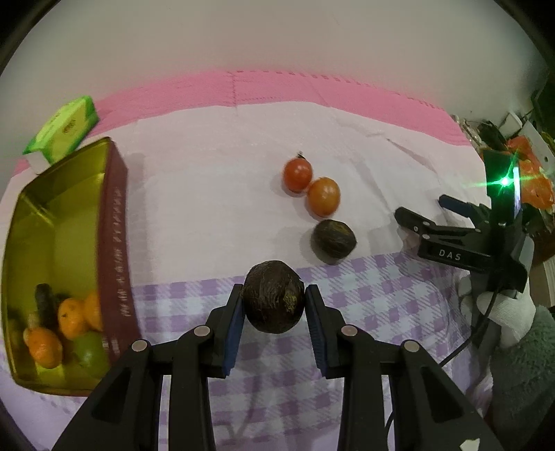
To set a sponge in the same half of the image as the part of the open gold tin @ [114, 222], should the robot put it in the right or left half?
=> left
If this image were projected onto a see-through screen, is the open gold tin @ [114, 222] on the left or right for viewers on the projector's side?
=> left
